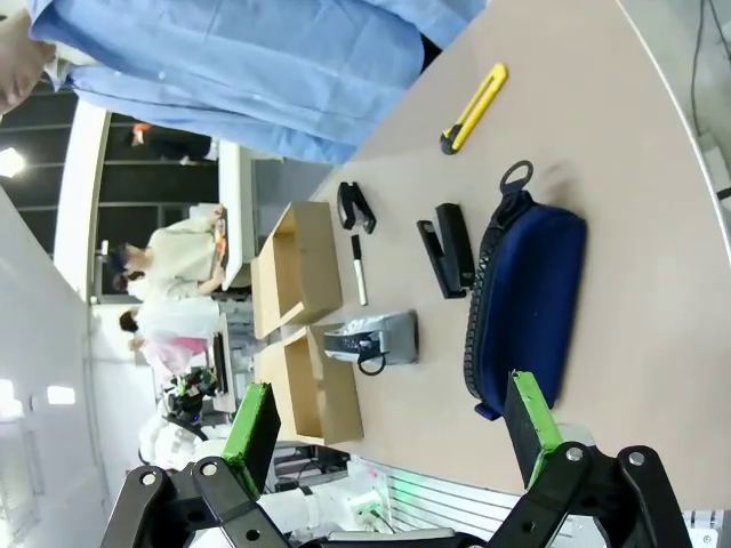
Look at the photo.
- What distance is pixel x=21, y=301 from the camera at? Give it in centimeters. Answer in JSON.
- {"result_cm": 261.8}
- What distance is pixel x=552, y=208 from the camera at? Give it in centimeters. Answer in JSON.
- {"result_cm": 34.9}
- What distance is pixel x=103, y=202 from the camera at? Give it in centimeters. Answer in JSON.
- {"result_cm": 525.0}
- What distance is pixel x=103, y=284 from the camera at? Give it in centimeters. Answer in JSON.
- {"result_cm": 516.1}
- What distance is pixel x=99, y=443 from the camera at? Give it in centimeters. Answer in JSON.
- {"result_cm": 458.7}
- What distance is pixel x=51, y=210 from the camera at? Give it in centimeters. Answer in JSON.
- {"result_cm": 458.7}
